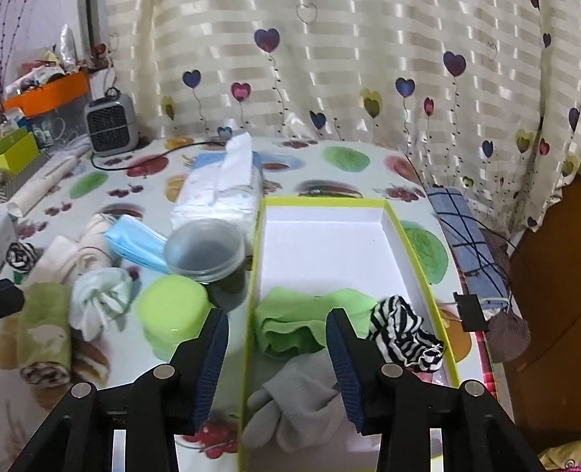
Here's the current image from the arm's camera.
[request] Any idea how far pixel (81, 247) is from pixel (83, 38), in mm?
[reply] 793 millimeters
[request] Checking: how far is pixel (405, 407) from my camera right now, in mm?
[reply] 61 millimeters
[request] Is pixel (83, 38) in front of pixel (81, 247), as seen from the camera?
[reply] no
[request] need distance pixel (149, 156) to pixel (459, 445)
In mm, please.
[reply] 606 millimeters
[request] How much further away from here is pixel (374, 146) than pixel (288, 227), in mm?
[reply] 200 millimeters
